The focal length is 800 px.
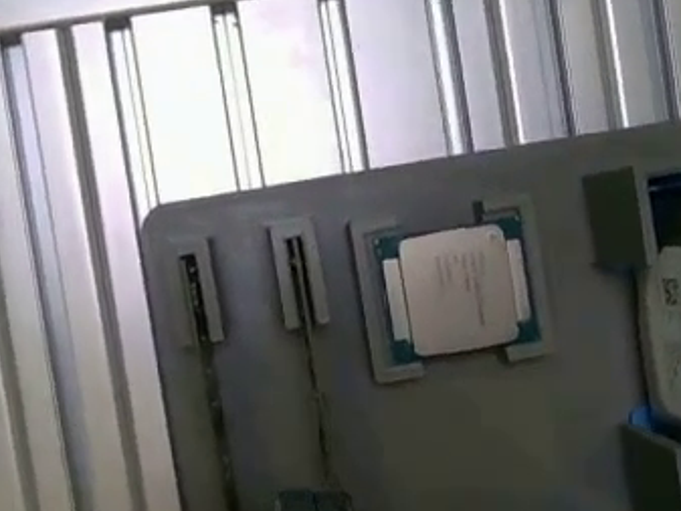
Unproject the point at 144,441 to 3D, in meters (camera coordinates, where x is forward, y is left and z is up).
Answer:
(0.291, 0.073, -0.070)

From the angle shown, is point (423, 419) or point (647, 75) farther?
point (647, 75)

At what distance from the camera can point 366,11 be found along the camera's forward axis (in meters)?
0.300

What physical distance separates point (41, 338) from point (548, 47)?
22.1 centimetres

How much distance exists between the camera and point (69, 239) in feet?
0.943

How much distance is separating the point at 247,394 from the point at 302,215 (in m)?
0.068

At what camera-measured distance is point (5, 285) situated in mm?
285

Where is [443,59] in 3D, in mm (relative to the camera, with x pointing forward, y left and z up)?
(306, -38, 73)

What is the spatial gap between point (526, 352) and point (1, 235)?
0.196 metres

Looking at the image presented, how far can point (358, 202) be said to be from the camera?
0.958 ft

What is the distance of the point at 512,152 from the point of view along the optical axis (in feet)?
0.983

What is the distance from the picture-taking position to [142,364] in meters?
0.290

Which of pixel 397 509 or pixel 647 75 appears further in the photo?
pixel 647 75

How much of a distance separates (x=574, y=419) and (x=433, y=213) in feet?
0.303

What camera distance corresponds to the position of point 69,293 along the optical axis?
287mm

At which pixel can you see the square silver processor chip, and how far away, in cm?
(457, 287), 28.2 cm

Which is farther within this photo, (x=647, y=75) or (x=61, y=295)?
(x=647, y=75)

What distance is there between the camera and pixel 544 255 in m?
0.300
